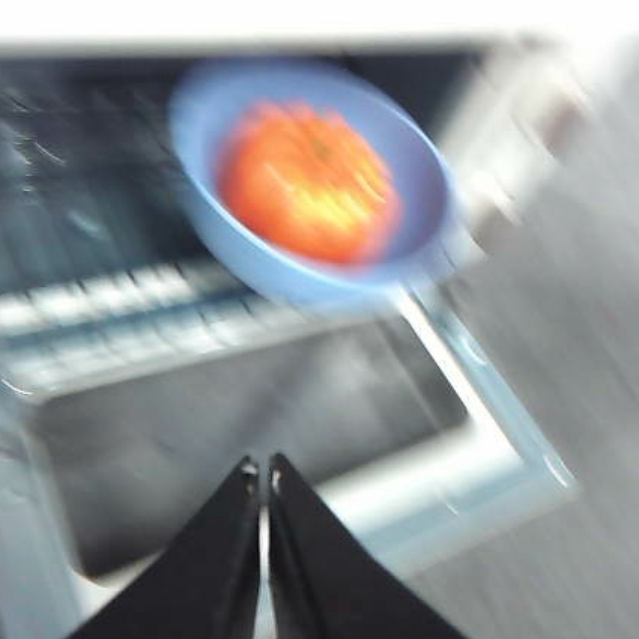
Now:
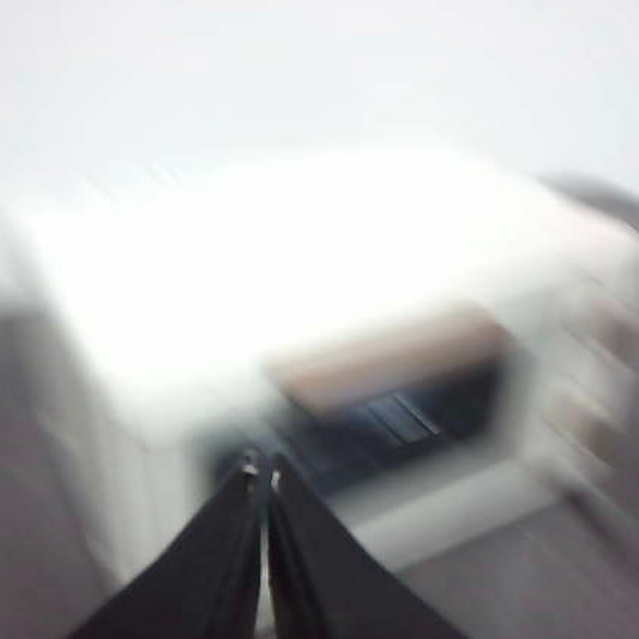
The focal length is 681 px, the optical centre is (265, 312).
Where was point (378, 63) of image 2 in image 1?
out of view
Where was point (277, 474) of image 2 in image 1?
on the gripper
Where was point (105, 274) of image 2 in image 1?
out of view
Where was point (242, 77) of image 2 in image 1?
out of view
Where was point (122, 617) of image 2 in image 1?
on the gripper
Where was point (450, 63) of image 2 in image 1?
out of view
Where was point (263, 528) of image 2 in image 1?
on the gripper
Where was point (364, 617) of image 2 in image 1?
on the gripper
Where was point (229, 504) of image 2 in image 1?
on the gripper
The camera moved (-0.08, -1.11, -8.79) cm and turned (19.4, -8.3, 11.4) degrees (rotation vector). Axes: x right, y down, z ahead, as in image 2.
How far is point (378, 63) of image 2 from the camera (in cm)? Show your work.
Same point in image 1: out of view, so can't triangulate
Estimated depth: about 72.6 cm
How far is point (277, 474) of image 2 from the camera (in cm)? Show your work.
Same point in image 1: it moves with the camera, so can't triangulate
Estimated depth: about 10.9 cm
